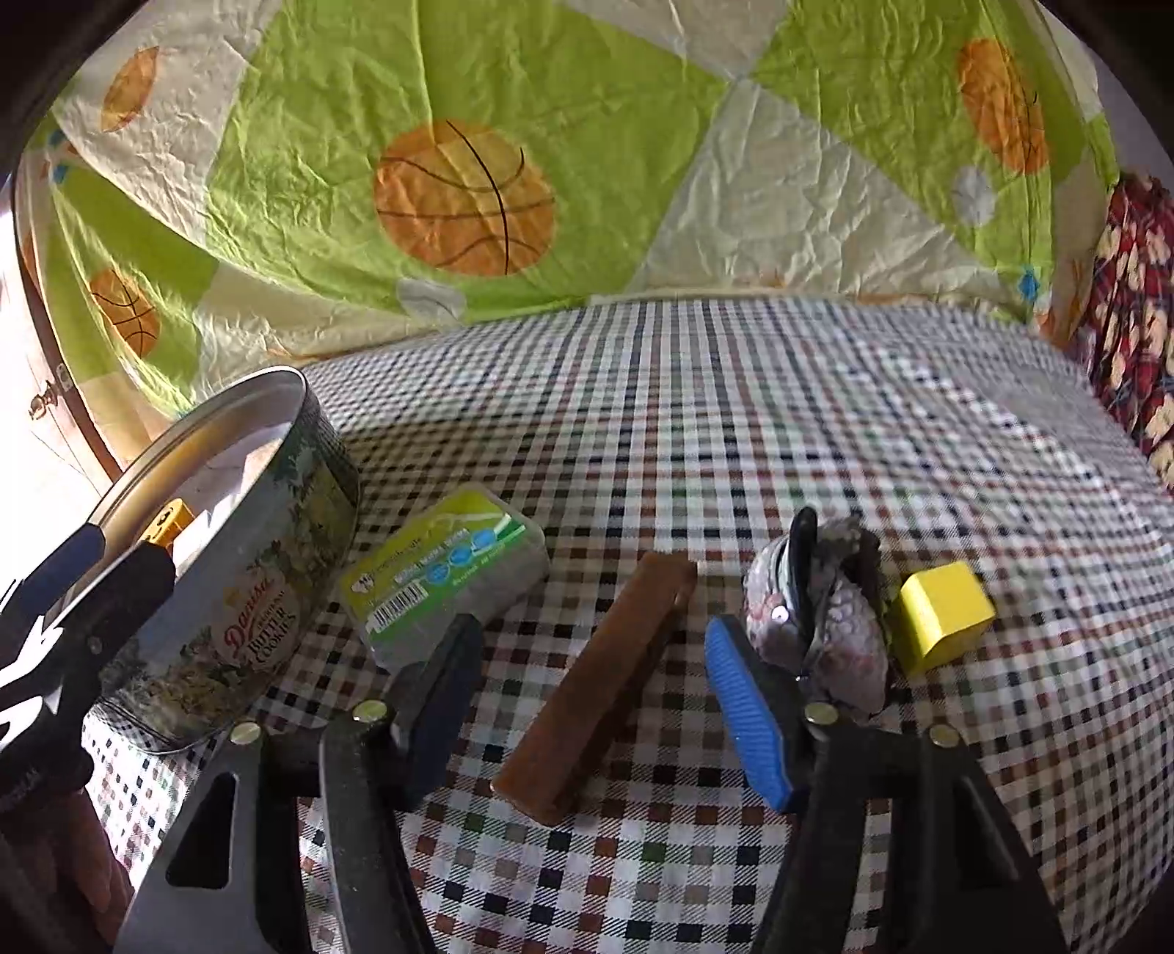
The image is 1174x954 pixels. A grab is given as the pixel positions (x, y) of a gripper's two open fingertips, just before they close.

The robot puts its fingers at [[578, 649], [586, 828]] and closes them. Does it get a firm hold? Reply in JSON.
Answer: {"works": false, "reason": "slips"}

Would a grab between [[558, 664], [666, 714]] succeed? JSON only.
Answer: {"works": true}

